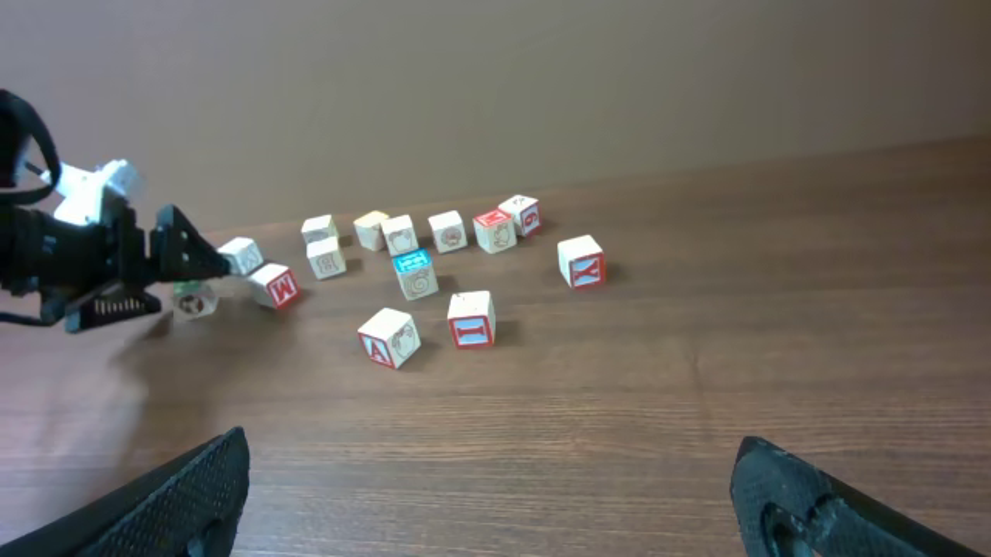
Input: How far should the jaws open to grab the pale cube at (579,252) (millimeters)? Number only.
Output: 36
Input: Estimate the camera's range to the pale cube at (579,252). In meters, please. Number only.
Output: 0.402
